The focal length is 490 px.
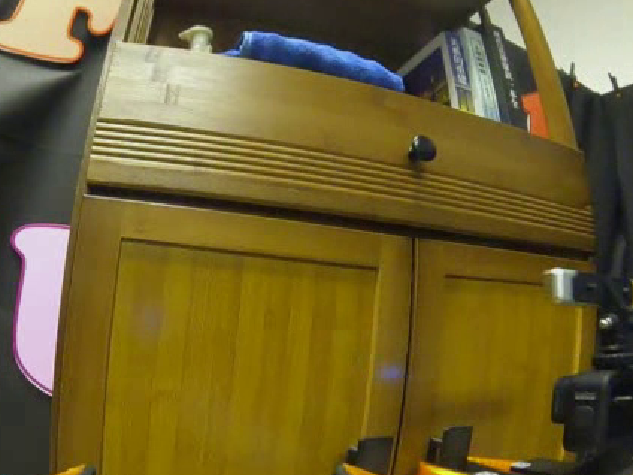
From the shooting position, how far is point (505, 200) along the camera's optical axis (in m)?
0.463

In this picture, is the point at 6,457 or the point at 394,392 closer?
the point at 394,392

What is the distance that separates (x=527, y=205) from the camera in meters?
0.475

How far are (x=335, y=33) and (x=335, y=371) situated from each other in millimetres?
725

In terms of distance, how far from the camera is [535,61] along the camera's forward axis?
0.607 m

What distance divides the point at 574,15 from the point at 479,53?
1.205 m

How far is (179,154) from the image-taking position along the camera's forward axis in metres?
0.343

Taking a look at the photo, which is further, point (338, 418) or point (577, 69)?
point (577, 69)

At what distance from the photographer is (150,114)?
1.123 ft

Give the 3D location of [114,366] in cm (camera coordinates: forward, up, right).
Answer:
(29.3, -10.1, -13.5)

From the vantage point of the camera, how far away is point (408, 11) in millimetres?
759

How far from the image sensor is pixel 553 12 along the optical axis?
1488 millimetres

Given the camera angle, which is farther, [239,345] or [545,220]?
[545,220]

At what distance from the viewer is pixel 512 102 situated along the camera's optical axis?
0.633 m

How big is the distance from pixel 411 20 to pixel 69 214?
699mm

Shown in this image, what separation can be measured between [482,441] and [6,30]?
0.909 meters

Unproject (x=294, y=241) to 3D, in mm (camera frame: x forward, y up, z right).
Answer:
(363, -3, -16)
